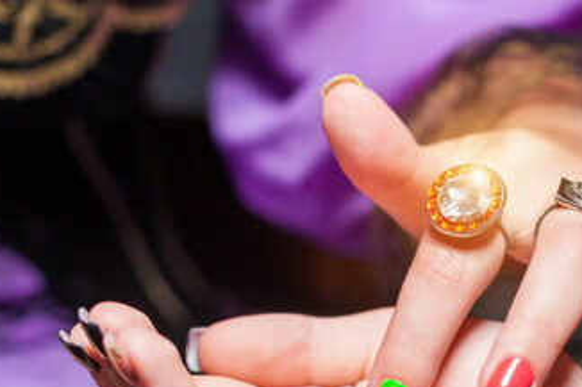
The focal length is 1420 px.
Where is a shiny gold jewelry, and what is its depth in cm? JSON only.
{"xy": [465, 200], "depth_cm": 35.4}
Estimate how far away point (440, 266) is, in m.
0.356
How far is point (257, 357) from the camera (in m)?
0.376
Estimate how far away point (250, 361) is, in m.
0.376
